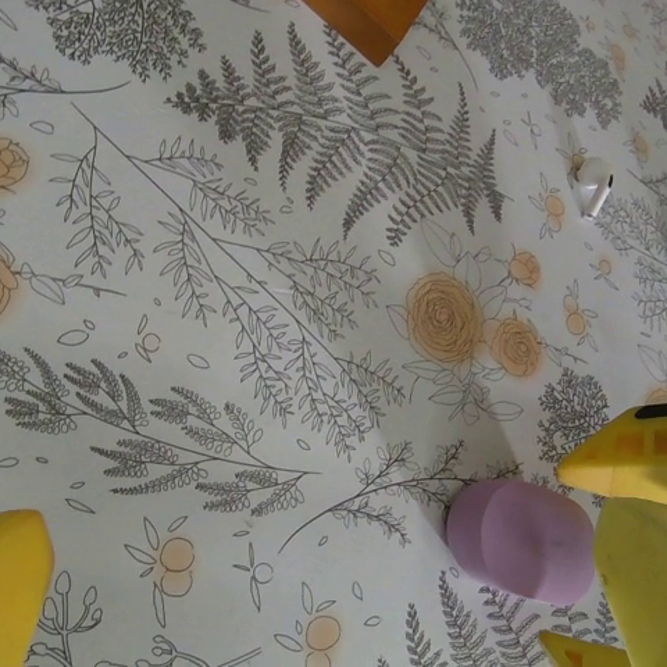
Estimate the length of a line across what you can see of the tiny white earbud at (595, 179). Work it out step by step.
Real size ≈ 3.2 cm
Endpoints: (595, 157), (595, 216)
Size in pixels = 216 - 157 = 59 px
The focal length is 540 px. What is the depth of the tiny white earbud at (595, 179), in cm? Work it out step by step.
Depth = focal length · real size / size in pixels = 540 · 3.2 / 59 = 29.3 cm
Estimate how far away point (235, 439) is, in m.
0.184
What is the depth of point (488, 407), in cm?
23.2
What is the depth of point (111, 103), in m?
0.188
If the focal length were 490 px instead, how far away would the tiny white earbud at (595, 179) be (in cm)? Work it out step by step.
Depth = focal length · real size / size in pixels = 490 · 3.2 / 59 = 26.6 cm
